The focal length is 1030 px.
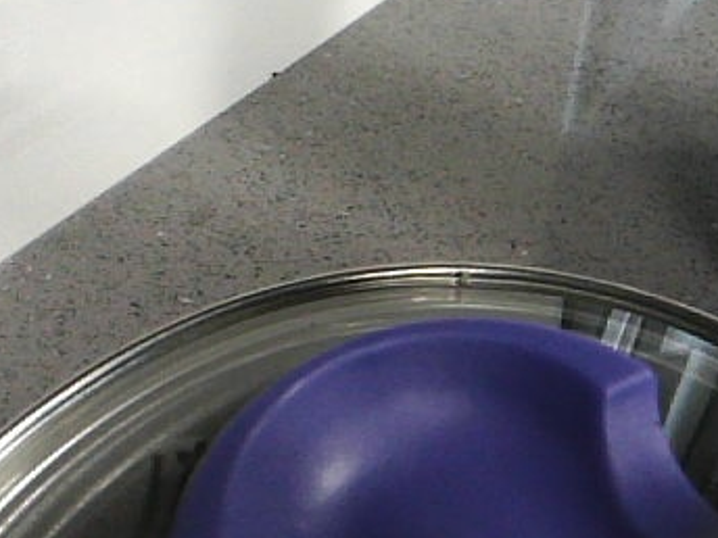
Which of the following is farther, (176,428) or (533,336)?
(176,428)

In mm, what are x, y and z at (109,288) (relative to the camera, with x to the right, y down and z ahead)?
(-91, 7, 396)

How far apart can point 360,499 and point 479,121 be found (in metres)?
0.378

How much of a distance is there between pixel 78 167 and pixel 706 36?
0.316m

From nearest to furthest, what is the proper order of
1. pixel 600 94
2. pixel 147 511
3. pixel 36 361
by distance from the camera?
pixel 147 511, pixel 36 361, pixel 600 94

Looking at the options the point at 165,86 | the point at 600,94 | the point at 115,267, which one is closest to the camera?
the point at 115,267

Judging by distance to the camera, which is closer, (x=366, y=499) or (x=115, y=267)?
(x=366, y=499)

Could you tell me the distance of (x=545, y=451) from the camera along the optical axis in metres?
0.101

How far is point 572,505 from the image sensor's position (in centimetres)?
9.8

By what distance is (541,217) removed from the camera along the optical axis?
1.389ft

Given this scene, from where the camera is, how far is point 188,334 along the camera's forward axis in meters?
0.175

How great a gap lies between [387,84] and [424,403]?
0.391 m

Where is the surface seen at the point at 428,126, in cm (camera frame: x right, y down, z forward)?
(3.1, -6.5, 46.3)

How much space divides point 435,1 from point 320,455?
46.0 centimetres

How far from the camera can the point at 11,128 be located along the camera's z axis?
376 mm

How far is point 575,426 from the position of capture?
10.1 cm

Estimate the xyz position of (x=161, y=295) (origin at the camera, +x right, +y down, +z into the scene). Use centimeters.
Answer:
(-7.2, 0.9, 39.3)

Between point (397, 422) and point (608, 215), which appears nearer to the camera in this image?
point (397, 422)

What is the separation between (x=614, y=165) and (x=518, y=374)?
359 millimetres

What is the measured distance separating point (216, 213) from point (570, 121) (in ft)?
0.548

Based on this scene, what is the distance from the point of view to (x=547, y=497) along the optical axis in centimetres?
9.9

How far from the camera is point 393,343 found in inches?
4.28

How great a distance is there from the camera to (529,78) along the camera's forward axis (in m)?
0.490
